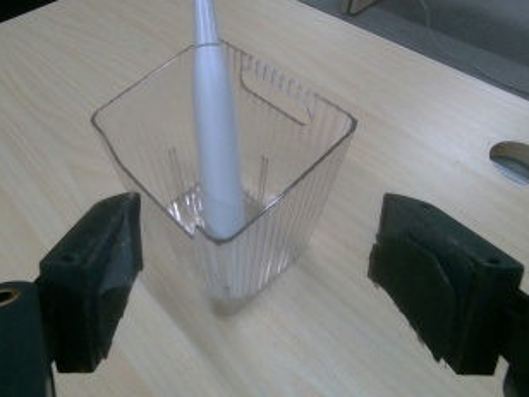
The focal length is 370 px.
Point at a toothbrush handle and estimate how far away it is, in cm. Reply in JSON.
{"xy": [218, 157], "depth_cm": 21.2}
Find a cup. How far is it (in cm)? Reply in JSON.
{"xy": [291, 157], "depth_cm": 22.9}
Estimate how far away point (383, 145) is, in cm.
32.3
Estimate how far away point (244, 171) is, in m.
0.277
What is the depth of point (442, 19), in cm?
146.6
